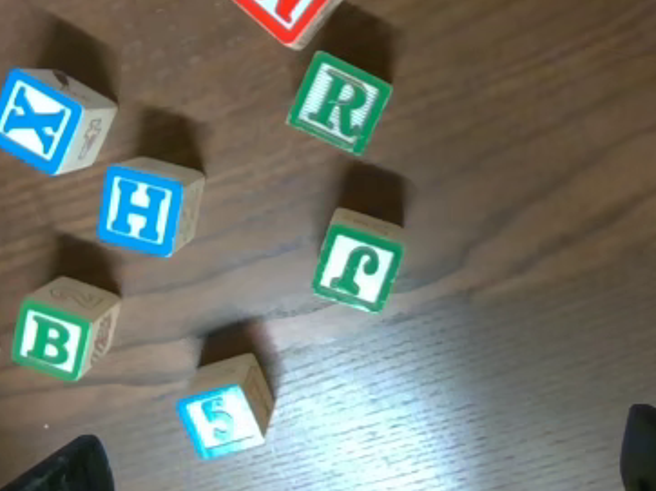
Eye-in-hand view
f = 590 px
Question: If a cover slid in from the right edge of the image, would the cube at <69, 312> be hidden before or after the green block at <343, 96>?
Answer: after

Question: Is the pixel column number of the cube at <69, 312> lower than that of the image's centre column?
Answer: yes

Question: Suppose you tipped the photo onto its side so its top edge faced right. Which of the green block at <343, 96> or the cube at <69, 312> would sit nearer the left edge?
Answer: the cube

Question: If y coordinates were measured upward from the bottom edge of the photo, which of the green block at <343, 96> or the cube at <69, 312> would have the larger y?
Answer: the green block

